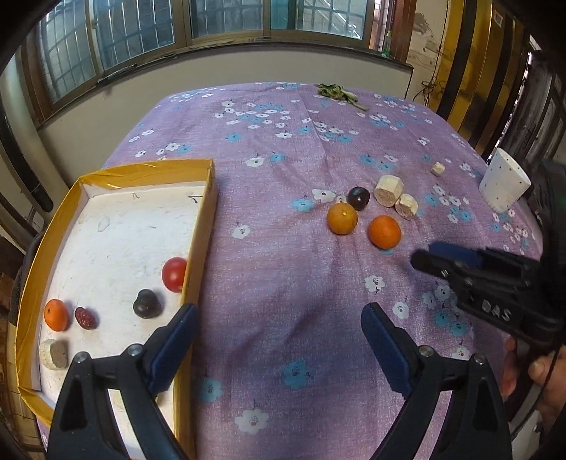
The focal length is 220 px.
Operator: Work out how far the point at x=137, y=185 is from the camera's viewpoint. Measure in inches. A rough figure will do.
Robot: 10 inches
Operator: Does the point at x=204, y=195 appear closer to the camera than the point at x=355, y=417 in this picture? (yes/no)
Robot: no
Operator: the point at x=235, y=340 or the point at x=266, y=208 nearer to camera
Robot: the point at x=235, y=340
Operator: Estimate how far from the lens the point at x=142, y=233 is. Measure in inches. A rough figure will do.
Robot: 8 inches
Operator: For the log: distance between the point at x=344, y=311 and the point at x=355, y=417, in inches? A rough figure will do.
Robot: 4 inches
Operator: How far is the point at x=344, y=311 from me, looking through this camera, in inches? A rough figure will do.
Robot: 7 inches
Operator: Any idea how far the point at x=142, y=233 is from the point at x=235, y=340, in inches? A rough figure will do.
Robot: 6 inches
